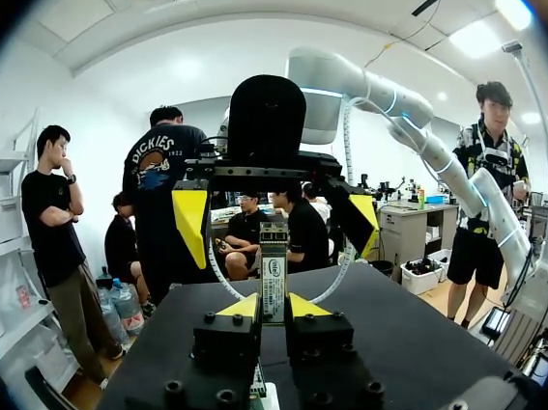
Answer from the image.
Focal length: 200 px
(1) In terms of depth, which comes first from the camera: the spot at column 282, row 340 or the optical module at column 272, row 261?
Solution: I'd say the optical module at column 272, row 261.
